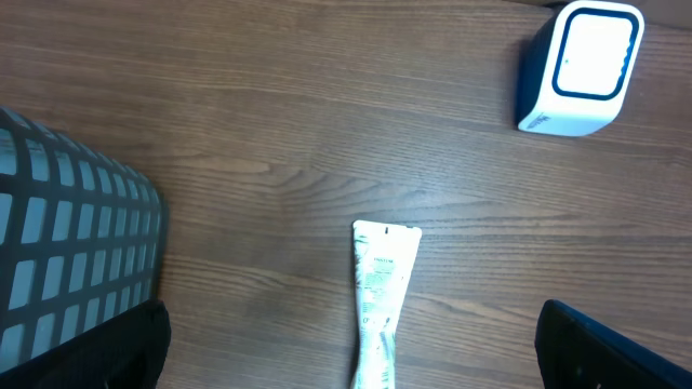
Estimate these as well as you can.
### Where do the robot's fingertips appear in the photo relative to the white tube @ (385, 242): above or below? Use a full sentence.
The robot's fingertips appear below the white tube @ (385, 242) in the photo.

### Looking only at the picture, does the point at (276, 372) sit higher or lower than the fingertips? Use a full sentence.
In the picture, the point at (276, 372) appears lower than the fingertips.

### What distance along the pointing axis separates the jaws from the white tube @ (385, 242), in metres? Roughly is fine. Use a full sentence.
The gripper's remaining advance to be level with the white tube @ (385, 242) is 0.26 metres.

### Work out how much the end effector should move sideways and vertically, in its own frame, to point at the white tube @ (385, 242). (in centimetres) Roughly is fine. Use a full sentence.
In the gripper's frame, pointing the fingers straight at the white tube @ (385, 242) calls for a shift of 4 centimetres to the right and 15 centimetres down.

